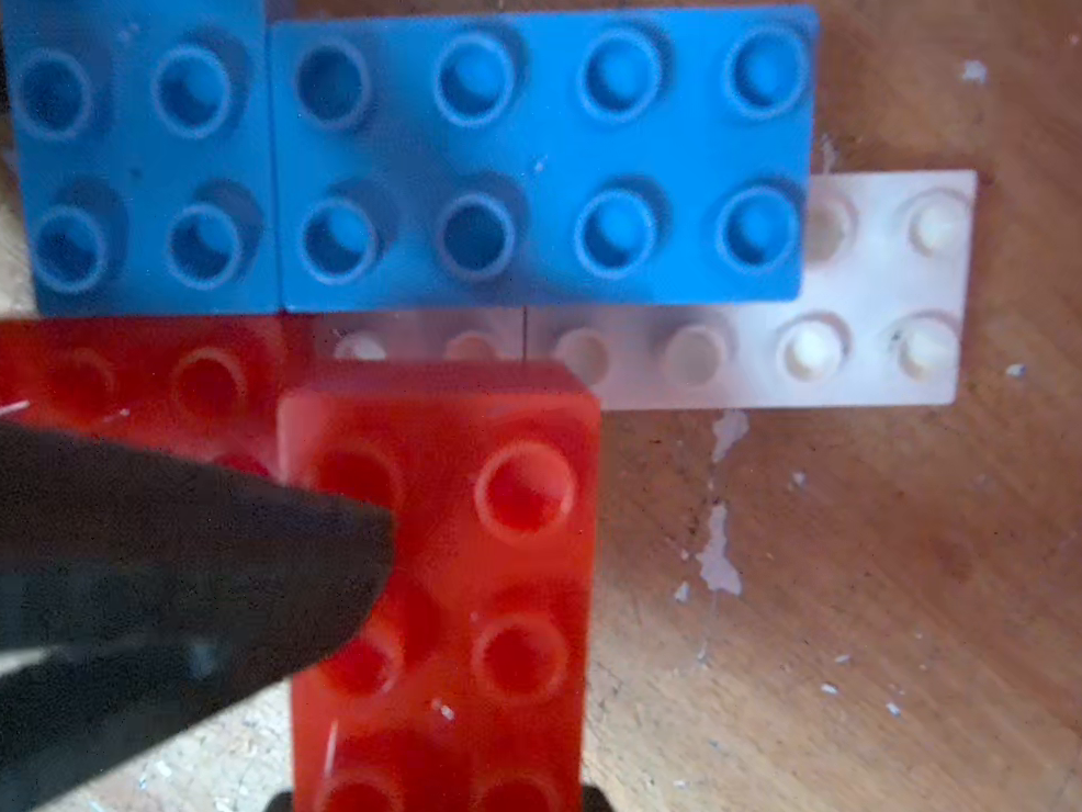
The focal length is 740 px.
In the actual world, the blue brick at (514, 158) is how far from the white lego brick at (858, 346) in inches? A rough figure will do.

3

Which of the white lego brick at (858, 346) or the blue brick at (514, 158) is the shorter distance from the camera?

blue brick

